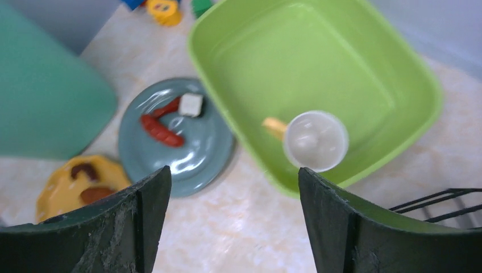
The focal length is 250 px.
Turn this photo 90° to the right: does the small white cube at <190, 104> end up below or above the yellow cup at <316, 140>?
A: above
B: below
A: above
On a centred gripper, which side is a bumper pad against the yellow cup at <316, 140> least needed, left or right?
A: left
B: right
A: left
